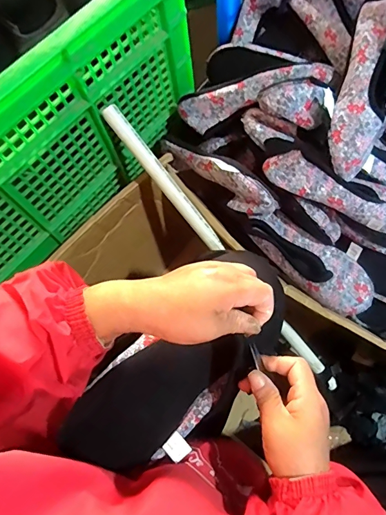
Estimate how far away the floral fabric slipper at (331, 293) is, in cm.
65.3
